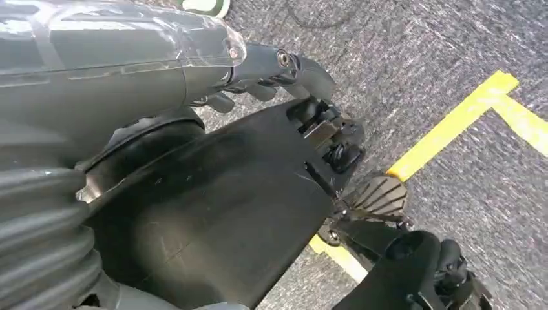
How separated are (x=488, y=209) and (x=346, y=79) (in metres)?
0.354

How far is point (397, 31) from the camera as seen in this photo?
19.80 inches

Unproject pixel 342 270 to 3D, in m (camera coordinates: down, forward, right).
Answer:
(0.239, 0.596, 0.133)

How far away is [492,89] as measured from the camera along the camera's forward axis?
473 millimetres

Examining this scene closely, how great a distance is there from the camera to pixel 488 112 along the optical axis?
1.576 feet

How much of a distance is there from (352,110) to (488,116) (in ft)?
0.764

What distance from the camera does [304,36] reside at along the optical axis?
55.3 cm

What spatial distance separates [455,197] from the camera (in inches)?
20.29

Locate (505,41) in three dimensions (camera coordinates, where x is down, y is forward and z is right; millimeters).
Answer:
(-197, 458, 373)

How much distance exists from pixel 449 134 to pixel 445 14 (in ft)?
0.681

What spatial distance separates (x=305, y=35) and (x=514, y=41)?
352mm

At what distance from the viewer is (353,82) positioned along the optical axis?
539 millimetres

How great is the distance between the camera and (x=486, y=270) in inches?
20.32

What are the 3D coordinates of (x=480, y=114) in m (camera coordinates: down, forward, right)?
(-0.080, 0.484, 0.351)

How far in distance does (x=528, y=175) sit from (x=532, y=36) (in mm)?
231

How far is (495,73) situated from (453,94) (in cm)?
7.0

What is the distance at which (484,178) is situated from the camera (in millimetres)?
497

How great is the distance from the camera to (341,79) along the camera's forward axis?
544 millimetres
